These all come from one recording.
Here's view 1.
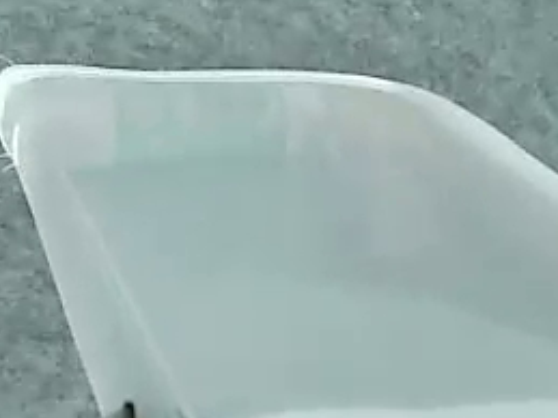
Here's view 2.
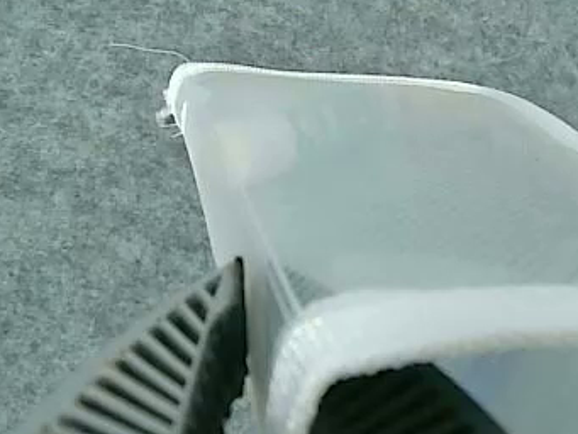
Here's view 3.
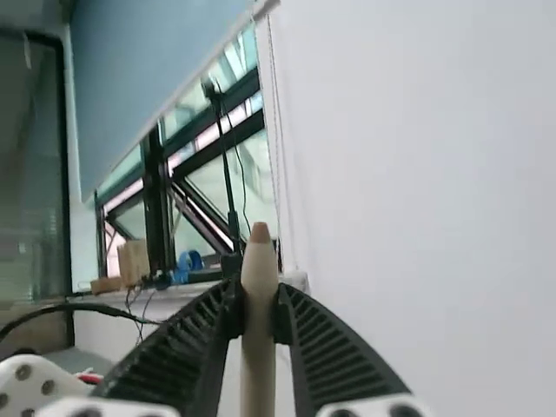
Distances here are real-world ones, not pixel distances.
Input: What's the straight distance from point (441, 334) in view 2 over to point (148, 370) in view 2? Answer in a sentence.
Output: I'd say 1.6 inches.
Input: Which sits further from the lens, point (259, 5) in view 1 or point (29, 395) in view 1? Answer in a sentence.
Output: It would be point (259, 5) in view 1.
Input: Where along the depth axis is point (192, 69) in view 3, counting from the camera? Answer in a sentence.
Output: Point (192, 69) in view 3 sits about 41.1 inches away.
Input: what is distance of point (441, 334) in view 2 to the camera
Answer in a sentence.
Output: It's 4.2 inches away.
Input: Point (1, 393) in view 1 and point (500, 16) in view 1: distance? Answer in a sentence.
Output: It comes to 9.1 inches.
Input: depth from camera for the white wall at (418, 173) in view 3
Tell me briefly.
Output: Close to 20.4 inches.
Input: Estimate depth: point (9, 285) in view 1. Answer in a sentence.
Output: I'd estimate 11.4 inches.
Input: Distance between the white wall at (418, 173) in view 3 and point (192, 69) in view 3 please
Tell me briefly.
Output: Straight line: 29.5 inches.
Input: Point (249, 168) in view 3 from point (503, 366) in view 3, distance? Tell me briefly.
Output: About 31.5 inches.
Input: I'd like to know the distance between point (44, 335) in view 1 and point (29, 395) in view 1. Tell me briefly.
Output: roughly 0.8 inches
